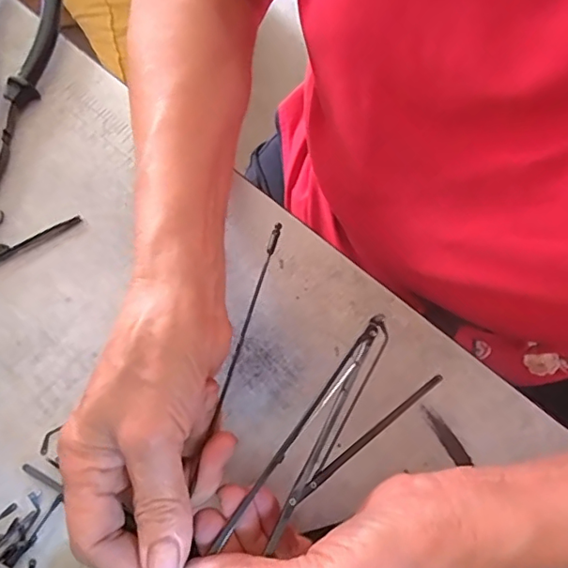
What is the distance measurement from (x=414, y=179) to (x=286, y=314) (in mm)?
105

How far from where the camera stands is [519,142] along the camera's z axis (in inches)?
9.10

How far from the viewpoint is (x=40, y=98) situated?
0.355 meters

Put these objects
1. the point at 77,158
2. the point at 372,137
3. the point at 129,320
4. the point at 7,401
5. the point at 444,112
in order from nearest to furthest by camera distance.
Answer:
the point at 129,320, the point at 444,112, the point at 372,137, the point at 7,401, the point at 77,158

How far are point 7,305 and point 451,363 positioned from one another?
263 mm

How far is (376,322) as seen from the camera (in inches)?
10.39

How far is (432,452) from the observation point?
0.967 ft

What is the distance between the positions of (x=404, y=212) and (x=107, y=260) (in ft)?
0.587

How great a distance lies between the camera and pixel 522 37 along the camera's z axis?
0.687ft

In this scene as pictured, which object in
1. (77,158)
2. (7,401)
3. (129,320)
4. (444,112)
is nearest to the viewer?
(129,320)

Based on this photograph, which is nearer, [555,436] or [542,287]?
[542,287]

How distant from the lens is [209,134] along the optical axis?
27.5 centimetres

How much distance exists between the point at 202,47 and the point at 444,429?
0.242 m

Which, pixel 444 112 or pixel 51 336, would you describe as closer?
pixel 444 112

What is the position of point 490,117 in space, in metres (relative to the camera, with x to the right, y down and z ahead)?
(0.088, -0.071, 0.232)

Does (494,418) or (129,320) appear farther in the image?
(494,418)

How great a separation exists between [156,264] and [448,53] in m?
0.150

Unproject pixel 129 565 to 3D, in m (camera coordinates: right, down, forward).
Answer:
(-0.062, 0.114, 0.212)

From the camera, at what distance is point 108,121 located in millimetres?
354

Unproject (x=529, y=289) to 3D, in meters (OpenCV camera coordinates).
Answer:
(0.121, 0.003, 0.267)

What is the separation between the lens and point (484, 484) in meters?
0.220

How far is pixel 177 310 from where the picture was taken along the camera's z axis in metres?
0.219

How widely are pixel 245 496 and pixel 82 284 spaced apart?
168 millimetres
